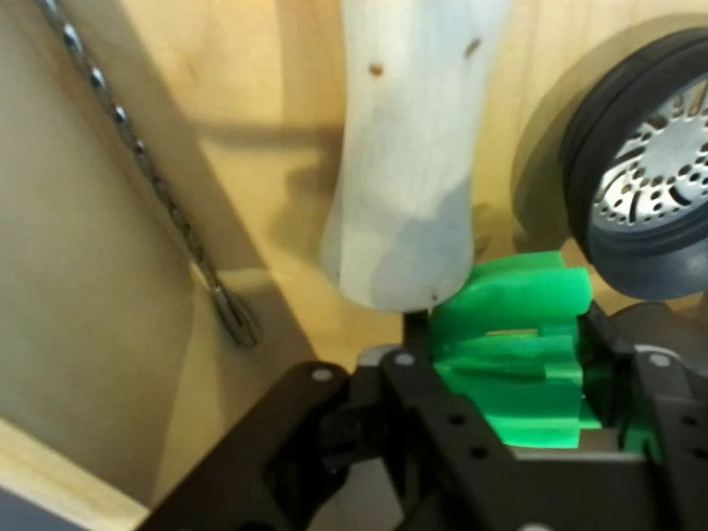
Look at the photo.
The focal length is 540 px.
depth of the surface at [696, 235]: 190 millimetres
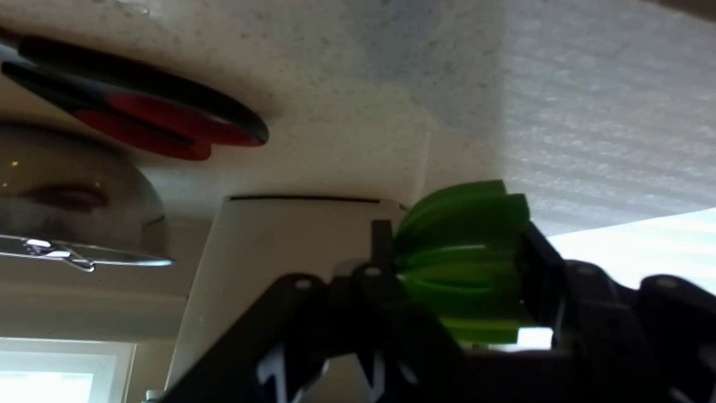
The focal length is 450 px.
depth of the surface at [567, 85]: 191 millimetres
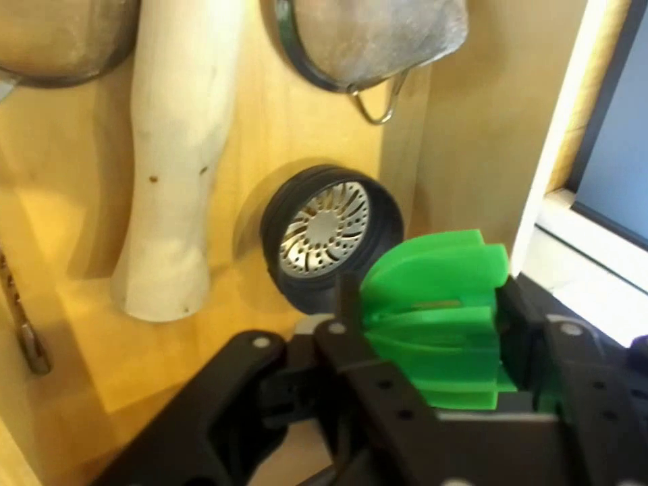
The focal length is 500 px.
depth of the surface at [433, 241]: 157 millimetres
